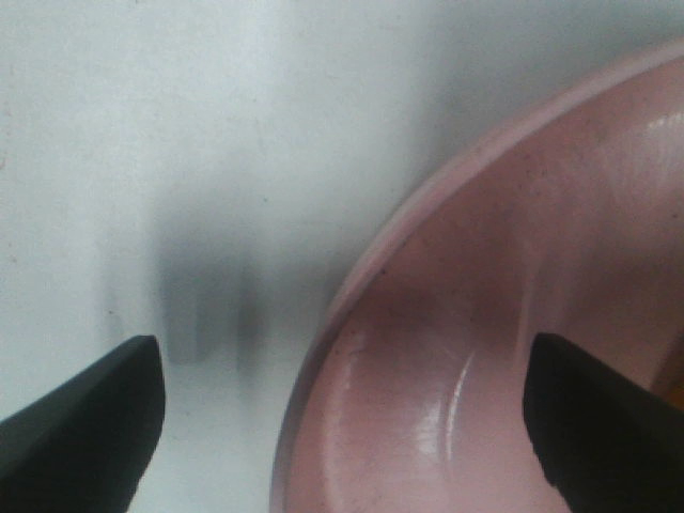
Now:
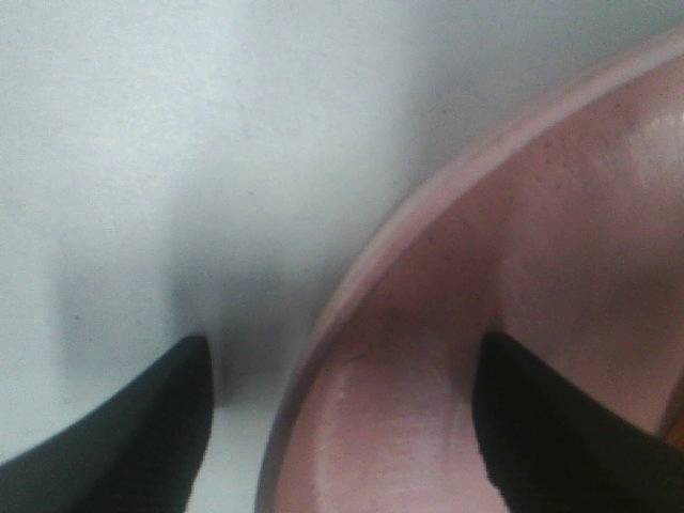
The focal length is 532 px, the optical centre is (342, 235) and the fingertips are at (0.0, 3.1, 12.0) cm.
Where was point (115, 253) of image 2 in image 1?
[144, 254]
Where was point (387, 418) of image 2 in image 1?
[389, 409]
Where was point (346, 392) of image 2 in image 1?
[351, 384]
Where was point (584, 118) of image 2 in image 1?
[554, 133]
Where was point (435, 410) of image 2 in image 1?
[431, 398]
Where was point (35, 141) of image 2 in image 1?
[78, 153]
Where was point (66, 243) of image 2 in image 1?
[102, 244]
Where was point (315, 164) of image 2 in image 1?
[323, 172]
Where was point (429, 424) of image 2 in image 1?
[425, 411]
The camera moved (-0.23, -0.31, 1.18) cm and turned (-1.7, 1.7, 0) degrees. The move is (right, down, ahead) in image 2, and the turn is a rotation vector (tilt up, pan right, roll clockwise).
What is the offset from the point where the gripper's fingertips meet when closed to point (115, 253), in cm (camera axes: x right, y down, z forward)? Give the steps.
In image 1: (144, 254)
Lens distortion: small
With the camera's turn undone = (144, 254) rotated by (1.7, -1.7, 0) degrees = (126, 238)
Disparity in y = 238 - 253 = -15 px
Pixels from centre = 238 - 235 = 3 px
Depth = (focal length * move down - pixels from centre * move ahead) / disparity = (532 * (-0.31) - 3 * 1.18) / (-15) = (-164.92 - 3.54) / (-15) = -168.46 / (-15) = 11.2 cm
Right of the camera = (x - centre x) * depth / focal length = (115 - 342) * 11.2 / 532 = -4.8 cm
Down from the camera = (y - centre y) * depth / focal length = (253 - 235) * 11.2 / 532 = 0.4 cm
From the fingertips = (right, down, depth) - fingertips = (-4.8, 0.4, 11.2) - (0.0, 3.1, 12.0) = (-4.8, -2.7, -0.8) cm
Would the fingertips close on that exact spot? no
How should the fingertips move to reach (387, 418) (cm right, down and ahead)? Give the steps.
In image 1: (389, 409)
Lens distortion: small
With the camera's turn undone = (389, 409) rotated by (1.7, -1.7, 0) degrees = (373, 391)
Disparity in y = 391 - 418 = -27 px
Pixels from centre = 391 - 235 = 156 px
Depth = (focal length * move down - pixels from centre * move ahead) / disparity = (532 * (-0.31) - 156 * 1.18) / (-27) = (-164.92 - 184.08) / (-27) = -349 / (-27) = 12.9 cm
Right of the camera = (x - centre x) * depth / focal length = (387 - 342) * 12.9 / 532 = 1.1 cm
Down from the camera = (y - centre y) * depth / focal length = (418 - 235) * 12.9 / 532 = 4.4 cm
From the fingertips = (right, down, depth) - fingertips = (1.1, 4.4, 12.9) - (0.0, 3.1, 12.0) = (1.1, 1.3, 0.9) cm
Would the fingertips close on that exact spot? maybe
